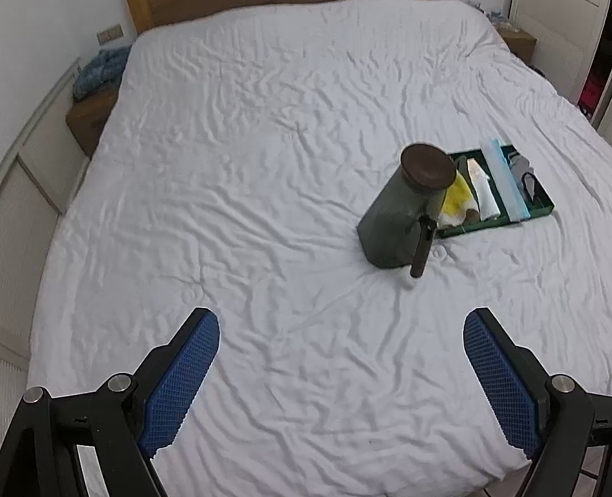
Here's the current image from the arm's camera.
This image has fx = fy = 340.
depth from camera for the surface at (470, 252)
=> approx. 61.1 centimetres
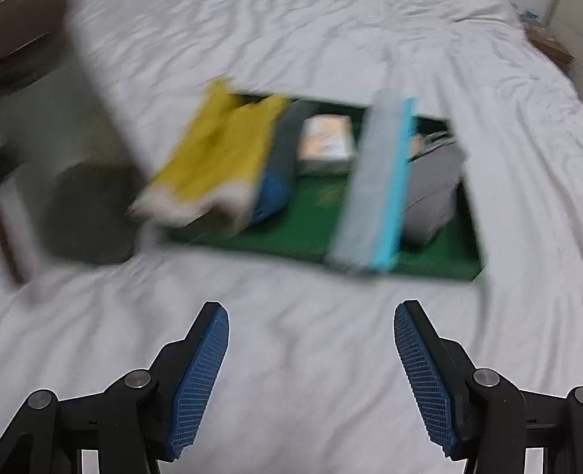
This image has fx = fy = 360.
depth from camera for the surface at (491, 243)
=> approx. 24.8 centimetres
